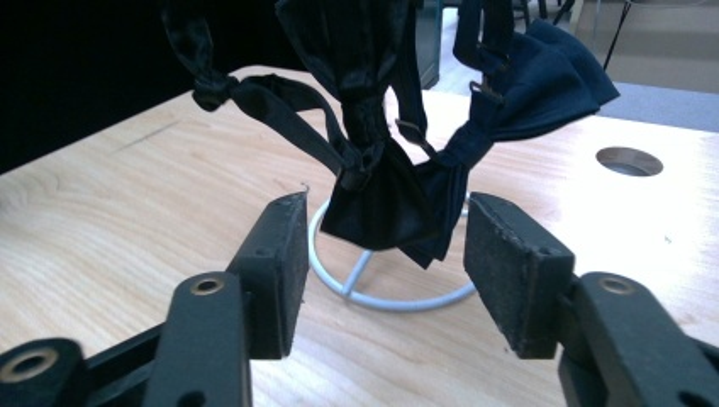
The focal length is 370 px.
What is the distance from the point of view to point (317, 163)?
1.161 ft

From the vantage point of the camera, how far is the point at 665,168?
12.03 inches

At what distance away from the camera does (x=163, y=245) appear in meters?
0.28

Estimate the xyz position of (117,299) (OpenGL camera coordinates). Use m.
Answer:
(-0.159, -0.064, -0.241)

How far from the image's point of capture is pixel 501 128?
0.16 metres

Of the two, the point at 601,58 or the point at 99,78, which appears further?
the point at 601,58

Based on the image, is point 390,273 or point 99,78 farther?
point 99,78

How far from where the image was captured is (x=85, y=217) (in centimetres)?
31.5

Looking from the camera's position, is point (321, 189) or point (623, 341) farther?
point (321, 189)

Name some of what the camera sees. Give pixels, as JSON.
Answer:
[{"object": "bow ties", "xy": [382, 192]}]

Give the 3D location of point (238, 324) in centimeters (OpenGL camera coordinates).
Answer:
(-1.9, -1.9, -5.7)

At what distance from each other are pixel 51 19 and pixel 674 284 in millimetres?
1101

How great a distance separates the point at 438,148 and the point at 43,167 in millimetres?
420

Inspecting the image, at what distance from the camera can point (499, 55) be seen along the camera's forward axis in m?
0.14

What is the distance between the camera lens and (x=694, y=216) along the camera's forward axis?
0.852ft

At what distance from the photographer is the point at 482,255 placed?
3.72 inches

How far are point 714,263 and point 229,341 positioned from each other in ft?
0.97

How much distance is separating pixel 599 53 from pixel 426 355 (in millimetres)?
1363
